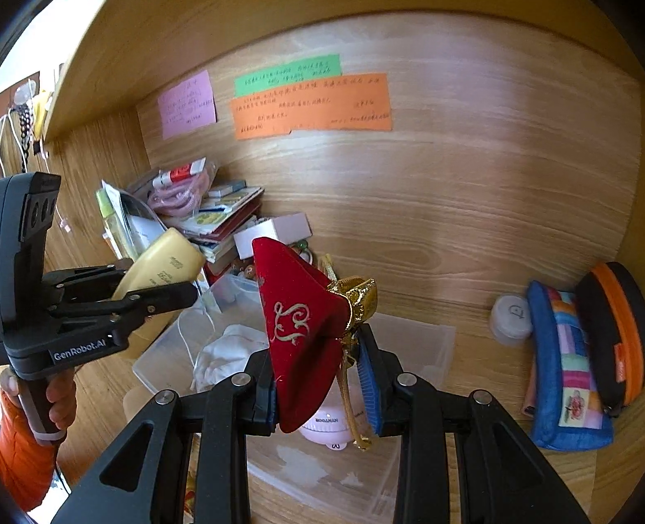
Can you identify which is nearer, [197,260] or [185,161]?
[197,260]

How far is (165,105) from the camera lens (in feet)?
1.018

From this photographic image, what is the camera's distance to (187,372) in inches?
9.02

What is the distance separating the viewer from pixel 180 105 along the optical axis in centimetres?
30.3

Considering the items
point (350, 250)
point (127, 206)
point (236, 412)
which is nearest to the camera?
point (236, 412)

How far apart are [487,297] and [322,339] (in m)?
0.289

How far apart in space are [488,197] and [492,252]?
0.066 meters

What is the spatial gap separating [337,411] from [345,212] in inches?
8.89

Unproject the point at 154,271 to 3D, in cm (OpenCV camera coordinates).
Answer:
(-11.7, 0.5, 14.9)

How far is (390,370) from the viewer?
83 millimetres

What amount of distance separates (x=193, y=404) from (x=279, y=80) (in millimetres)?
309

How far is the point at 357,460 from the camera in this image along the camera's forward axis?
6.58 inches

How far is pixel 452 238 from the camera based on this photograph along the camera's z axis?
0.264 metres

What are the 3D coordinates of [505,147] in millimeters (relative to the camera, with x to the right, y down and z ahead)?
(180, -114, 183)

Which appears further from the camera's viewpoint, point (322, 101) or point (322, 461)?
point (322, 101)

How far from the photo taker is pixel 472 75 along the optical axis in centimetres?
15.8

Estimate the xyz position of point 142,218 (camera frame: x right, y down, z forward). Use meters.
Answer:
(-0.255, -0.064, 0.292)

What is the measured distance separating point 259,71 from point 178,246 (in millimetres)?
234

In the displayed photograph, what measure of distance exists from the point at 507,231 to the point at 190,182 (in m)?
0.389

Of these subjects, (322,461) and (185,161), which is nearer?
(322,461)

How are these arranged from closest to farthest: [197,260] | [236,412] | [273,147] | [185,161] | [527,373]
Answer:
[236,412], [197,260], [527,373], [273,147], [185,161]

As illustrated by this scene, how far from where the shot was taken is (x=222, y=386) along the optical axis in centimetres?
7.1

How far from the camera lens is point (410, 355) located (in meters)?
0.221
